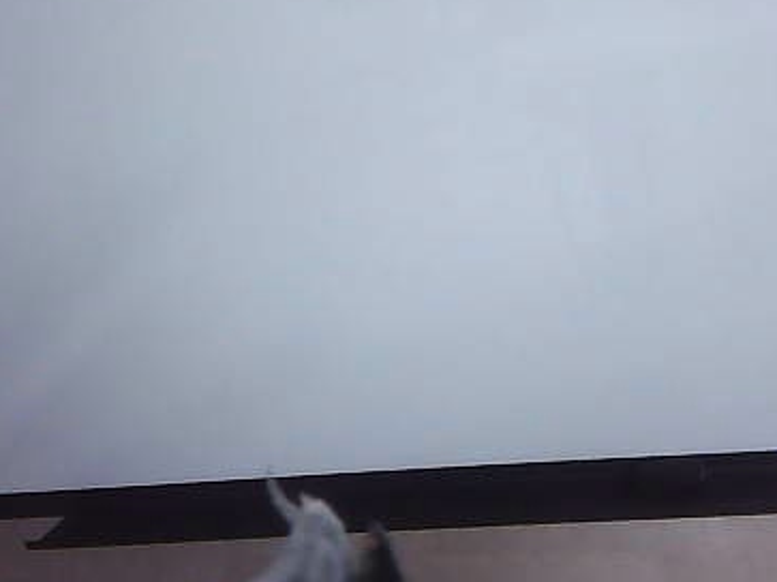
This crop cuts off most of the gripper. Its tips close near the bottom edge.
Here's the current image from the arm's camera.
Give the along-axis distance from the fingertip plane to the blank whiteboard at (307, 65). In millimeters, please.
321 millimeters.

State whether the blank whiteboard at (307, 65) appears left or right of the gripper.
Left.

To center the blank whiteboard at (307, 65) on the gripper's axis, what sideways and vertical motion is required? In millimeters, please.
Left: 52 millimeters, then down: 81 millimeters.

